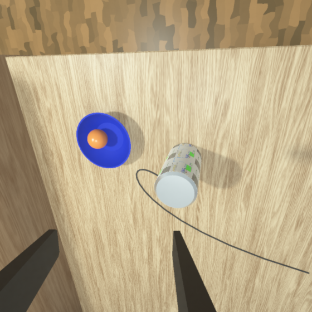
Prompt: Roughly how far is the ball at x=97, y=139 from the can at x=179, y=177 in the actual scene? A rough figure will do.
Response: 190 millimetres

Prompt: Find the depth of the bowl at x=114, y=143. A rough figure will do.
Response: 433 millimetres

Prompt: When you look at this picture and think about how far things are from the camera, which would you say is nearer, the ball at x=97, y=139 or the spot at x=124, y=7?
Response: The ball at x=97, y=139

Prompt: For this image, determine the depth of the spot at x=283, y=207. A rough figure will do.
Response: 402 millimetres

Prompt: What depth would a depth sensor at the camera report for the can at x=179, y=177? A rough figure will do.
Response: 291 millimetres

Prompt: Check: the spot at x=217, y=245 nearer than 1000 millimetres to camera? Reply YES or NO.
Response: YES

